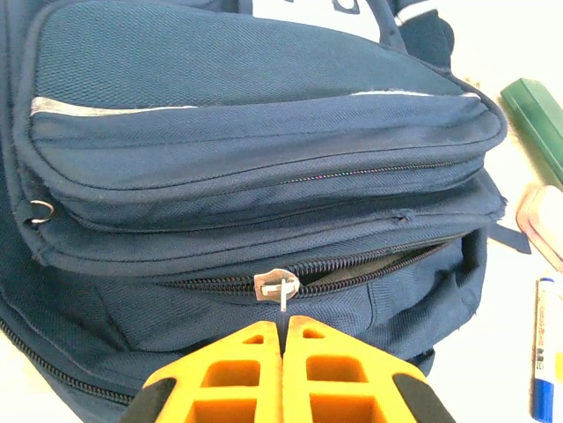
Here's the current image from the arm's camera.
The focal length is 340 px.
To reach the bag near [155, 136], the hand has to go left.
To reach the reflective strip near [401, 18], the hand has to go right.
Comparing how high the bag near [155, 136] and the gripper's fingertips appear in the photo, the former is higher.
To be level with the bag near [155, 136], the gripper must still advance 4.6 cm.
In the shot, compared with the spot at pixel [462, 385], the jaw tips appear higher.
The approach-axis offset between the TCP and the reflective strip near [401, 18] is 27.6 cm.
